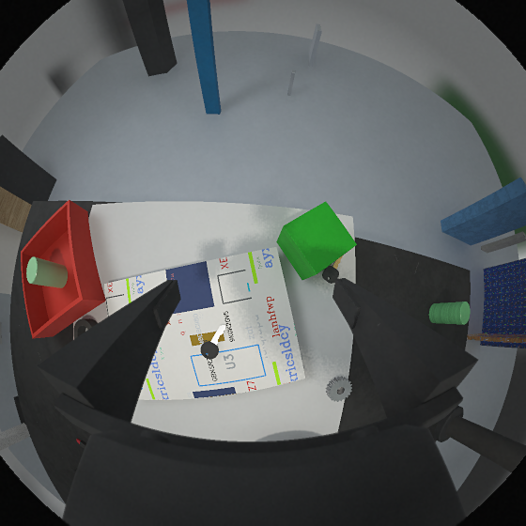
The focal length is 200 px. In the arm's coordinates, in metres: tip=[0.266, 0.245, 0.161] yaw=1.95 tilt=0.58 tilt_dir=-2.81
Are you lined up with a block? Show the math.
Block: at (315, 240)
Spot straight below the gripper: (253, 296)
Gap right in the image ~ 0.062 m
Gap up in the image ~ 0.052 m
Image right, in the arm's axes = (cos(yaw), sin(yaw)) = (cos(1.95), sin(1.95)) = (-0.370, 0.929)
Image up, in the arm's axes = (-sin(yaw), cos(yaw)) = (-0.929, -0.370)
Move = gap right * image right + gap up * image up = 0.062 * (-0.370, 0.929) + 0.052 * (-0.929, -0.370) = (-0.071, 0.038) m
Target = tip + move = (0.266, 0.245) + (-0.071, 0.038) = (0.195, 0.283) m
Distance to move = sqrt((-0.071)**2 + 0.038**2) = 0.081 m
Lined up (within 0.02 m)? 0.081 >= 0.02, so no
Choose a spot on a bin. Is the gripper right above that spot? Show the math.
Bin: at (59, 252)
Spot straight below the gripper: (253, 296)
Gap right in the image ~ -0.348 m
Gap up in the image ~ 0.063 m
Image right, in the arm's axes = (cos(yaw), sin(yaw)) = (cos(1.95), sin(1.95)) = (-0.370, 0.929)
Image up, in the arm's axes = (-sin(yaw), cos(yaw)) = (-0.929, -0.370)
Move = gap right * image right + gap up * image up = -0.348 * (-0.370, 0.929) + 0.063 * (-0.929, -0.370) = (0.070, -0.347) m
Target = tip + move = (0.266, 0.245) + (0.070, -0.347) = (0.336, -0.102) m
Distance to move = sqrt(0.070**2 + (-0.347)**2) = 0.354 m
Lined up (within 0.02 m)? 0.354 >= 0.02, so no
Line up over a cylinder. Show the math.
Cylinder: at (450, 313)
Spot straight below the gripper: (253, 296)
Gap right in the image ~ 0.286 m
Gap up in the image ~ -0.046 m
Image right, in the arm's axes = (cos(yaw), sin(yaw)) = (cos(1.95), sin(1.95)) = (-0.370, 0.929)
Image up, in the arm's axes = (-sin(yaw), cos(yaw)) = (-0.929, -0.370)
Move = gap right * image right + gap up * image up = 0.286 * (-0.370, 0.929) + (-0.046) * (-0.929, -0.370) = (-0.063, 0.283) m
Target = tip + move = (0.266, 0.245) + (-0.063, 0.283) = (0.203, 0.528) m
Distance to move = sqrt((-0.063)**2 + 0.283**2) = 0.290 m
Lined up before moving (within 0.02 m)? 0.290 >= 0.02, so no
